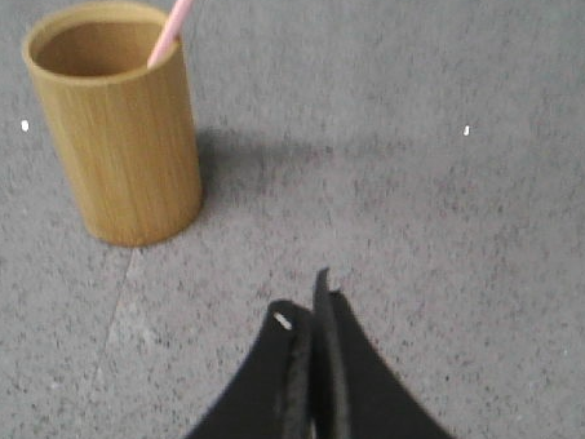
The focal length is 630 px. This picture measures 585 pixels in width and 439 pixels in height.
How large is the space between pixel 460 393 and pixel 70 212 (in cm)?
26.9

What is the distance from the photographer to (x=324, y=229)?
41.6 cm

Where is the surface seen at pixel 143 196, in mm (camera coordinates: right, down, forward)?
(-87, -13, 374)

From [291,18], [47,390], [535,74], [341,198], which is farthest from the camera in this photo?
[291,18]

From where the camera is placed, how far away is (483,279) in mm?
388

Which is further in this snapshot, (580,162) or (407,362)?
(580,162)

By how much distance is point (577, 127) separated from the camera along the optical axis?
0.479 m

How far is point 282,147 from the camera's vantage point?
468 mm

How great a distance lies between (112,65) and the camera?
1.260 ft

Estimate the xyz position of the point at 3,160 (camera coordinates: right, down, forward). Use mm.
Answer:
(-209, -43, 462)

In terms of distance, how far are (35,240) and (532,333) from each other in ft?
1.009

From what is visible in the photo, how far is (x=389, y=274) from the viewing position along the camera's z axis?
1.284 feet

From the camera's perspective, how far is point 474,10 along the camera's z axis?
591mm

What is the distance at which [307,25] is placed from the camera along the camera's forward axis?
57.8cm

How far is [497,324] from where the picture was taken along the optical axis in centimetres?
36.8

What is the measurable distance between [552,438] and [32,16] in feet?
1.804

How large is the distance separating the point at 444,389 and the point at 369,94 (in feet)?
0.828

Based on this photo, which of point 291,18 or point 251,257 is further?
point 291,18

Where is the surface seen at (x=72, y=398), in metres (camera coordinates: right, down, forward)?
(-0.115, 0.093, 0.343)

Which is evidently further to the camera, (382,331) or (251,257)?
(251,257)

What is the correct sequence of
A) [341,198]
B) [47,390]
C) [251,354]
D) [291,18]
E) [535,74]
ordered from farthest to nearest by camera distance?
[291,18] > [535,74] > [341,198] > [47,390] > [251,354]

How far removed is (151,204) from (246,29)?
0.260m

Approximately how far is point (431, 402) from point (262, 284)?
11.6cm
